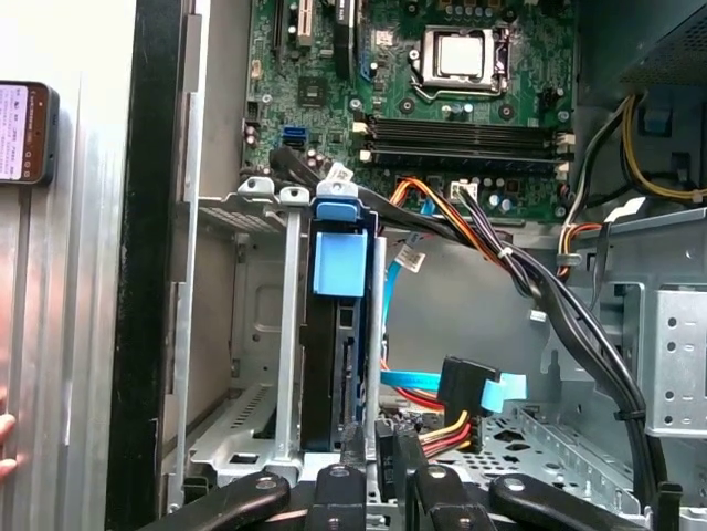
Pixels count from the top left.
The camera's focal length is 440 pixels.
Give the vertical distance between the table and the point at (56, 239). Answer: about 0.0 inches
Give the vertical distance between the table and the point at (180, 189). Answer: about 6.5 inches
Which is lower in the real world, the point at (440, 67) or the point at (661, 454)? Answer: the point at (440, 67)
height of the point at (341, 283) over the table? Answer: about 6.1 inches
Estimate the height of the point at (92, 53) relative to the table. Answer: about 0.0 inches
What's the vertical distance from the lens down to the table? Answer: about 13.3 inches
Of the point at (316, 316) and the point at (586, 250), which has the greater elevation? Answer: the point at (316, 316)
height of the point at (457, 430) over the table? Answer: about 6.0 inches
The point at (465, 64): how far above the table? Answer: about 0.6 inches
